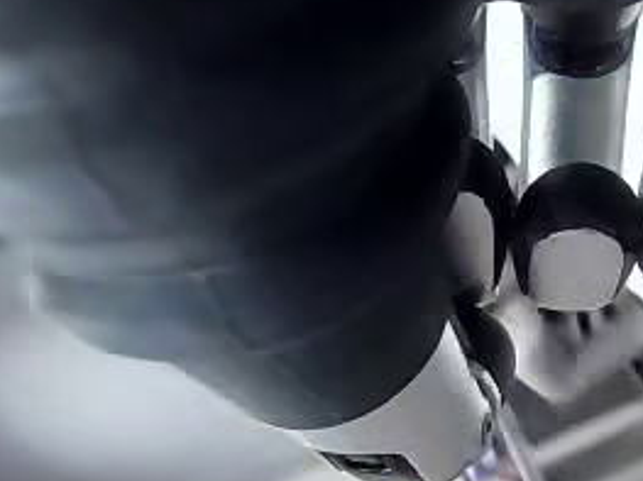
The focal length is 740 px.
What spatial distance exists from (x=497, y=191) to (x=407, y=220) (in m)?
0.051

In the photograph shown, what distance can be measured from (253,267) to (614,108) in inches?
3.71

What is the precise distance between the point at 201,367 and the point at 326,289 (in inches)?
0.70

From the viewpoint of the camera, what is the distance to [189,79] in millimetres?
52

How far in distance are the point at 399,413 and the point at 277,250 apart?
37 millimetres

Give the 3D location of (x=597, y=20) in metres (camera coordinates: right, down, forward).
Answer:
(0.044, -0.035, 0.118)

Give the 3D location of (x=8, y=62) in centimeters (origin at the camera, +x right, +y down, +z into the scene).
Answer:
(-1.8, -1.0, 5.2)

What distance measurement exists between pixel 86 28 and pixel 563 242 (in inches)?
3.19

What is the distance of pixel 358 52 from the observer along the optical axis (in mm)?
57

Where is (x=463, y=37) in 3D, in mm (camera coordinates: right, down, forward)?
(13, -19, 71)

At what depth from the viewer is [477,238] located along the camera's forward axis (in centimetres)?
10.9

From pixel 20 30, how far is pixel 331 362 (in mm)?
36

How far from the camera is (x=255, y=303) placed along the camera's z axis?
6.4cm

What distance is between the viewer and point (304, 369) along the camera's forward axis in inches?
2.82

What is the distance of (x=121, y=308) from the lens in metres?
0.067

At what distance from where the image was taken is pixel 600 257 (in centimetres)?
11.3

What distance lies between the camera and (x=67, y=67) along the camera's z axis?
51mm

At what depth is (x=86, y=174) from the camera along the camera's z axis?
5.6cm
